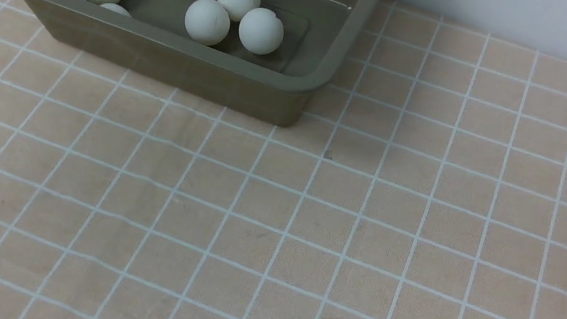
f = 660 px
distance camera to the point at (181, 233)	19.7 inches
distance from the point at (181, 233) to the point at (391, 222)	6.4 inches
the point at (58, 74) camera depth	23.1 inches
